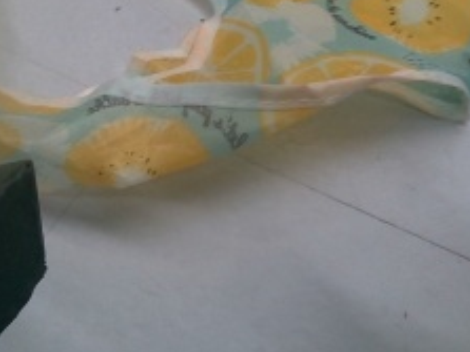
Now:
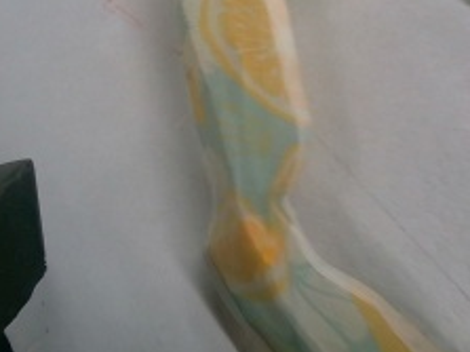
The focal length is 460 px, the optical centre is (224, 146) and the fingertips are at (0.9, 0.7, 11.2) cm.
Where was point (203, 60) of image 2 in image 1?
out of view
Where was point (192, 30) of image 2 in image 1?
out of view
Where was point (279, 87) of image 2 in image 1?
out of view
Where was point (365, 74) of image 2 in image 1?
[22, 0]
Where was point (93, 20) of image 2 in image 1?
out of view
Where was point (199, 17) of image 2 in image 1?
out of view
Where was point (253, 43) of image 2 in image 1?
out of view
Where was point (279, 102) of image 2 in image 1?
out of view
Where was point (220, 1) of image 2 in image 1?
out of view
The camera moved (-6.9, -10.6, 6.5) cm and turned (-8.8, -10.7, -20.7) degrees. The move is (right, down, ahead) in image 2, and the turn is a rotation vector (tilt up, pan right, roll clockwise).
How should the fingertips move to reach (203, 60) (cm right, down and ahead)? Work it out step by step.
In image 1: out of view, so can't triangulate
Estimated depth: about 11.9 cm
Right of the camera = (x - centre x) * depth / focal length = (203 - 224) * 11.9 / 460 = -0.5 cm
Down from the camera = (y - centre y) * depth / focal length = (60 - 146) * 11.9 / 460 = -2.2 cm
From the fingertips = (right, down, depth) - fingertips = (-0.5, -2.2, 11.9) - (0.9, 0.7, 11.2) = (-1.4, -2.9, 0.7) cm
Between the fingers? no
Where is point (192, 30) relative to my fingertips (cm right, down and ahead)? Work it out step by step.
In image 1: out of view, so can't triangulate
Estimated depth: about 12.4 cm
Right of the camera = (x - centre x) * depth / focal length = (192 - 224) * 12.4 / 460 = -0.9 cm
Down from the camera = (y - centre y) * depth / focal length = (30 - 146) * 12.4 / 460 = -3.1 cm
From the fingertips = (right, down, depth) - fingertips = (-0.9, -3.1, 12.4) - (0.9, 0.7, 11.2) = (-1.8, -3.8, 1.2) cm
Between the fingers? no
